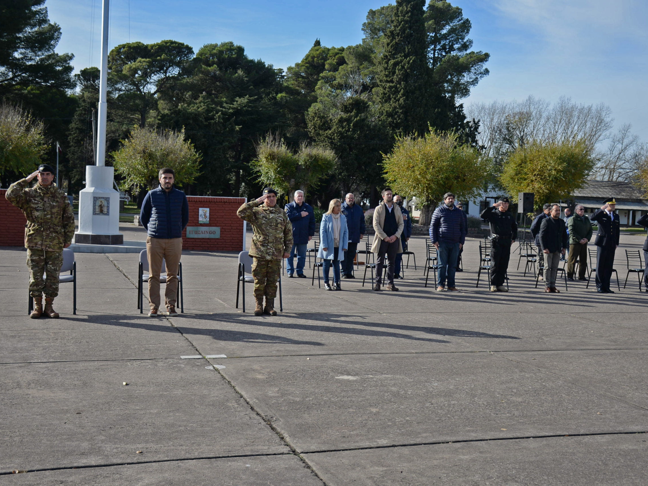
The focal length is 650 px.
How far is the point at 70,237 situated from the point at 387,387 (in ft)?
16.3

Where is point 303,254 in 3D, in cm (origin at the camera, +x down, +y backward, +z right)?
(26, -1438, -44)

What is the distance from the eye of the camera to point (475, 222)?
4227cm

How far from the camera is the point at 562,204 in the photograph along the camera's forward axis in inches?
2213

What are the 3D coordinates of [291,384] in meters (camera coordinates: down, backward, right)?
(1.22, -5.60, -0.28)

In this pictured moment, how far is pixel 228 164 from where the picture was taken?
174ft

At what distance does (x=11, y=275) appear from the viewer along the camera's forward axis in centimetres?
1290

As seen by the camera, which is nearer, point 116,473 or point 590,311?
point 116,473

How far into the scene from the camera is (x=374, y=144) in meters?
52.4

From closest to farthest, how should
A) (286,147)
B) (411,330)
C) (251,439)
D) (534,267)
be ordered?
(251,439)
(411,330)
(534,267)
(286,147)

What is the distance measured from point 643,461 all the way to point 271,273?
18.5 ft

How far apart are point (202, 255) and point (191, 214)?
97.4 inches

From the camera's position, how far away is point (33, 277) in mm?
8171

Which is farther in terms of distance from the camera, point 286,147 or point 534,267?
point 286,147

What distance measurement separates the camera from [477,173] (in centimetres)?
4000

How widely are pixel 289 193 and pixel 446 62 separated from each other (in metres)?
22.6

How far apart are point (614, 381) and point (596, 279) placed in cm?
805

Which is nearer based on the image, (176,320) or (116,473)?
(116,473)

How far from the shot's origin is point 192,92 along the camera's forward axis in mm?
58444

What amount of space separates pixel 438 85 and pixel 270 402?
57129mm

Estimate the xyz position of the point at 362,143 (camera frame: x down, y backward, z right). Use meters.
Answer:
(-8.02, -52.26, 3.09)

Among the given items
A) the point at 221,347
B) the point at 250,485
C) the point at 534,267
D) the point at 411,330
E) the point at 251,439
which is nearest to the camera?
the point at 250,485

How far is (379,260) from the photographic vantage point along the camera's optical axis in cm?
1255
